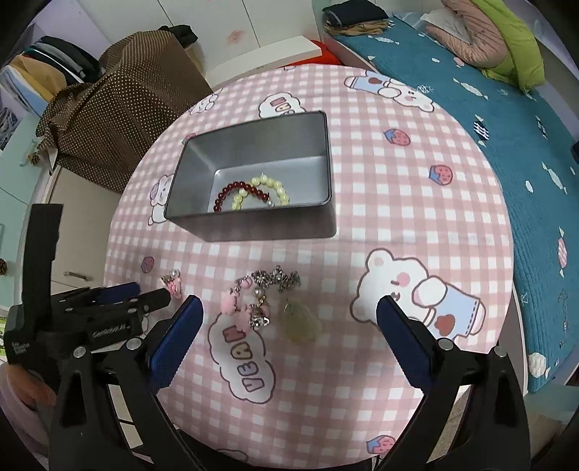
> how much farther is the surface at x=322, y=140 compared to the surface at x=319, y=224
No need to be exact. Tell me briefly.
Close to 3 cm.
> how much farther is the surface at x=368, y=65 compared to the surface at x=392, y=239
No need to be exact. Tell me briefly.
Close to 52 cm.
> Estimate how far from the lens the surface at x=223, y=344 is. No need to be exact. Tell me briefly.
It's 19 cm away.
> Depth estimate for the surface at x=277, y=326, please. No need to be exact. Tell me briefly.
Close to 19 cm.
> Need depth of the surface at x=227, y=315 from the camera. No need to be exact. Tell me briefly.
I'd estimate 20 cm.
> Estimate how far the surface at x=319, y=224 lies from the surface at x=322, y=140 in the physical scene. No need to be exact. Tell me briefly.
Straight line: 9 cm.
